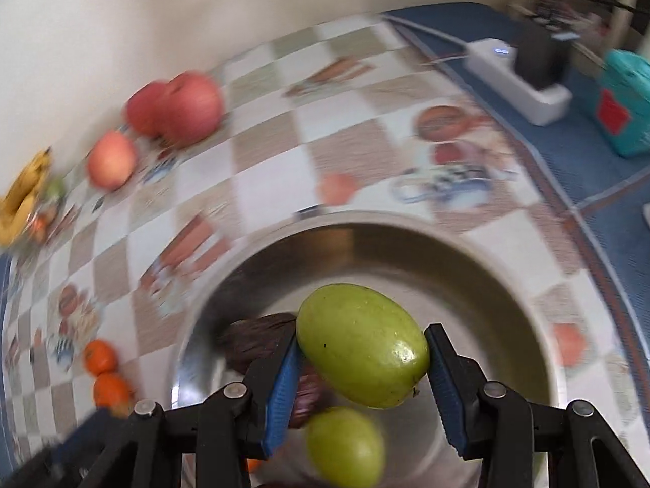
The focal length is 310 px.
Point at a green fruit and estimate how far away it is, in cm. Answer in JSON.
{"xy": [363, 343], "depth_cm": 9.7}
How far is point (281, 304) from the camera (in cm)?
20.6
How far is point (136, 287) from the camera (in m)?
0.231
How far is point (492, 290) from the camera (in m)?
0.166
